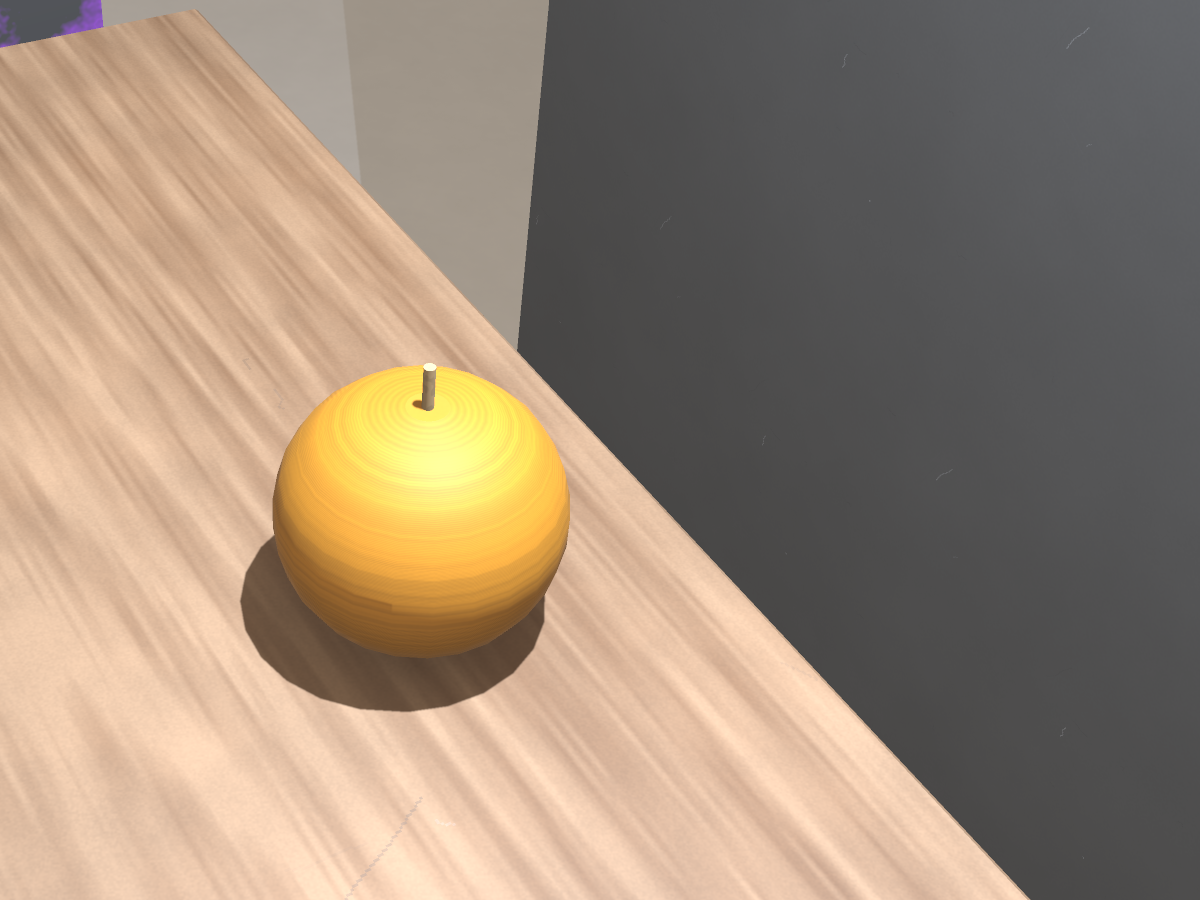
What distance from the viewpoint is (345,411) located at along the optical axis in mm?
362

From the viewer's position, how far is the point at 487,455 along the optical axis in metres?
0.356

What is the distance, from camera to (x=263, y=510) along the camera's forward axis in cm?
41.5

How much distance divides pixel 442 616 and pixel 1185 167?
0.227 metres

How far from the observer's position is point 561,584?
40.7 cm

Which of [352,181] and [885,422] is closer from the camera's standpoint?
[352,181]

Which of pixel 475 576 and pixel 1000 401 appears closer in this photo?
pixel 475 576

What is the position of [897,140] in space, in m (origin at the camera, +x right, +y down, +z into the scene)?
(0.089, -0.092, 0.541)

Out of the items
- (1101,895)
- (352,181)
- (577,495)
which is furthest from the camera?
(1101,895)

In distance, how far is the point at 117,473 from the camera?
1.375 feet

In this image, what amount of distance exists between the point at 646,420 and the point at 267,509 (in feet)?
1.037

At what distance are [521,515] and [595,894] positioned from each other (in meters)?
0.074

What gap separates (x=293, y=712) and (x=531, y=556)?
60 mm

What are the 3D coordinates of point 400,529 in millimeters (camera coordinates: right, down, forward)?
(-38, 15, 348)

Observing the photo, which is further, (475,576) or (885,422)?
(885,422)

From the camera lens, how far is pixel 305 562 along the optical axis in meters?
0.359

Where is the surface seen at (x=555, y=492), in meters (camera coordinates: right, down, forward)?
(-0.009, 0.009, 0.368)

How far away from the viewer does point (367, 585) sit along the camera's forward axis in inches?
13.89

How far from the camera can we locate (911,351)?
0.566m

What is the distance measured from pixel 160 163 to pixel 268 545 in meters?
0.158

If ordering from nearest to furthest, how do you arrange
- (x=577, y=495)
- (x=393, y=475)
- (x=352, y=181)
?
(x=393, y=475), (x=577, y=495), (x=352, y=181)

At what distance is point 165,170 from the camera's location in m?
0.513
